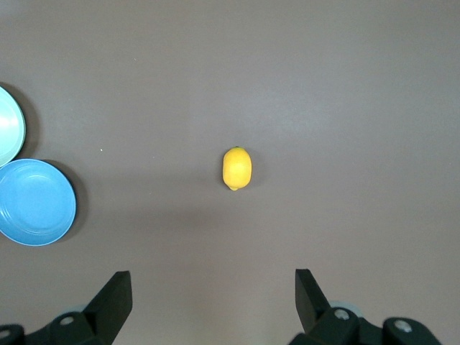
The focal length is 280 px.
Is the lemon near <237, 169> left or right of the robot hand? Right
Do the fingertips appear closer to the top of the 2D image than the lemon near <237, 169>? No
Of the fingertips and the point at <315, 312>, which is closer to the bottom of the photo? The point at <315, 312>
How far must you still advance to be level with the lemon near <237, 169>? 0.399 m
